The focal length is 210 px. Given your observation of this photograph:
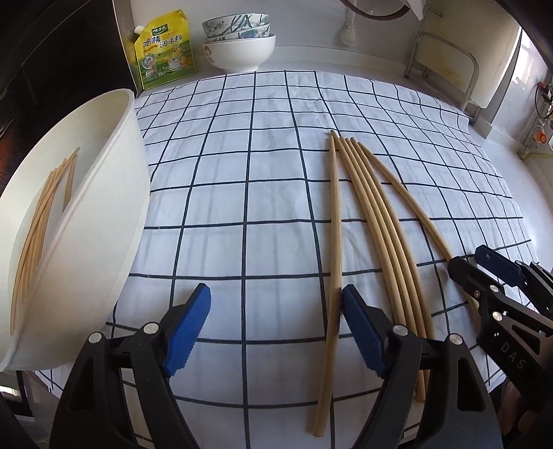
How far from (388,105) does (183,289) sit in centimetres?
35.7

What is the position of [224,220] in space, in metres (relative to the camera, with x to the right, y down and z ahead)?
(-0.037, -0.008, 0.148)

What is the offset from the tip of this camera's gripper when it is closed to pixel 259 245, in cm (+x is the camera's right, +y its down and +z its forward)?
(-1.1, -2.6, 0.8)

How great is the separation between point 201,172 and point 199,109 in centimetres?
13.4

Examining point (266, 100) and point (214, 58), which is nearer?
point (266, 100)

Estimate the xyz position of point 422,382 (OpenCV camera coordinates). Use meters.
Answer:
(0.091, 0.094, 0.082)

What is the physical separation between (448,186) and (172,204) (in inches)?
10.85

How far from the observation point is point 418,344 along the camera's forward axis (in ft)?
0.20

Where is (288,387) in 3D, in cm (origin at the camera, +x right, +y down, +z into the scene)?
(0.7, 8.6, 9.3)

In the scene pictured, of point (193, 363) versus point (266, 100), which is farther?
point (266, 100)

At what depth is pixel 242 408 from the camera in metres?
0.09

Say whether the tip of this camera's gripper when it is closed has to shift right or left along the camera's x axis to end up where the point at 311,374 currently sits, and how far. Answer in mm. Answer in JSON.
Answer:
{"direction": "right", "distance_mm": 20}

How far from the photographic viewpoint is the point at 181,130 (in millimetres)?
212

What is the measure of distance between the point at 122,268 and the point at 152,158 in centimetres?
13.7

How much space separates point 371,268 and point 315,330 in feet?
0.18

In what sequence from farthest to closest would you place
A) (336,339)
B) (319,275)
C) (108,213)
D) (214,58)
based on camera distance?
(214,58), (319,275), (336,339), (108,213)

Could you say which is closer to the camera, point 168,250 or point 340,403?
point 340,403

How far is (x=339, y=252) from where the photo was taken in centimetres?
13.2

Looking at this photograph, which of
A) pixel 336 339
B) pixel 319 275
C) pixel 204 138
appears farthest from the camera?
pixel 204 138

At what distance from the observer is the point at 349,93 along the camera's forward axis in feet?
0.85

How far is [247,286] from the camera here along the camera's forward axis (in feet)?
0.41

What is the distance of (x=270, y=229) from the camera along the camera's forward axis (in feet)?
0.47

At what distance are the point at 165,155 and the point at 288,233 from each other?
6.10 inches

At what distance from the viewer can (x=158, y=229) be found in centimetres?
14.5

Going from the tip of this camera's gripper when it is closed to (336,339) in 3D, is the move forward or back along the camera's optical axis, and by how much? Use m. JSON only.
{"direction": "back", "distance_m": 0.024}

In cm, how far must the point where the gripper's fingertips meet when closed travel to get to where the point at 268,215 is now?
5.1

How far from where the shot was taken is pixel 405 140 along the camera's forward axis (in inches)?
8.16
